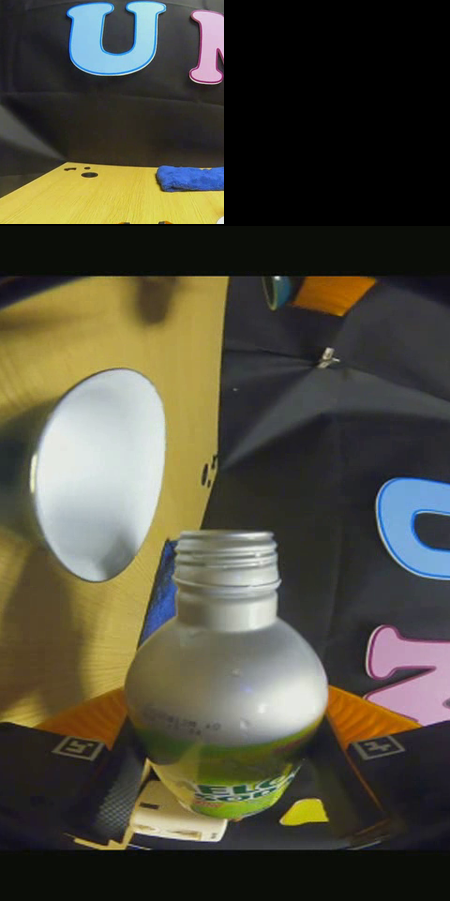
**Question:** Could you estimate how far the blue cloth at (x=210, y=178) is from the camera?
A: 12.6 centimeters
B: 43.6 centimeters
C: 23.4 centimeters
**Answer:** B: 43.6 centimeters

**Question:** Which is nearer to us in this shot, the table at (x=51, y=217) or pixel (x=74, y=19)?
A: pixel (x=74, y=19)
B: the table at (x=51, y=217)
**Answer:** B: the table at (x=51, y=217)

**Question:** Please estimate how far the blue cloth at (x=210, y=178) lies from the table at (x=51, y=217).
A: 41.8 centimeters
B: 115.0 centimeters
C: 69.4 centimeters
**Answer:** A: 41.8 centimeters

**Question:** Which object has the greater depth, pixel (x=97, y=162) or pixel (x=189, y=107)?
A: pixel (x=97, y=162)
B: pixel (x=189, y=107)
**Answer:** A: pixel (x=97, y=162)

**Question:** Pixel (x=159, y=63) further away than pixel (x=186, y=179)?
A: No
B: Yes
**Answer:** B: Yes

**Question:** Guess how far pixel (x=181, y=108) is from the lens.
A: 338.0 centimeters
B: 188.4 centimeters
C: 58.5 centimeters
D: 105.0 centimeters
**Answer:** C: 58.5 centimeters

